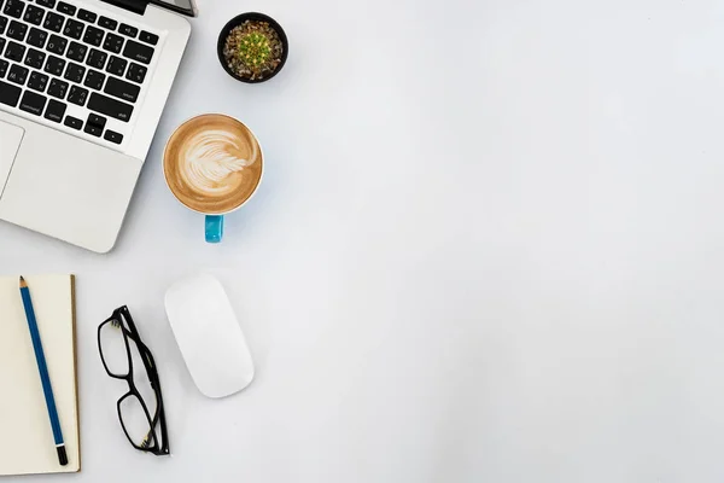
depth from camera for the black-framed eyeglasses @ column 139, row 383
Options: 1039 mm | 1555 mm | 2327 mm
1039 mm
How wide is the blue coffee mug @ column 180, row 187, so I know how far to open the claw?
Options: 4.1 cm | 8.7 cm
8.7 cm
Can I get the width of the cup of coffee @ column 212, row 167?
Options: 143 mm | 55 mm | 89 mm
89 mm
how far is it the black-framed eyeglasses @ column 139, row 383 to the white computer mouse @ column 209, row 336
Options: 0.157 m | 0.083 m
0.083 m
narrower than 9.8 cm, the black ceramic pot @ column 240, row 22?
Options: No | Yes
Yes
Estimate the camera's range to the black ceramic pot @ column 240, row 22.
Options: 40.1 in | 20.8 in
40.1 in
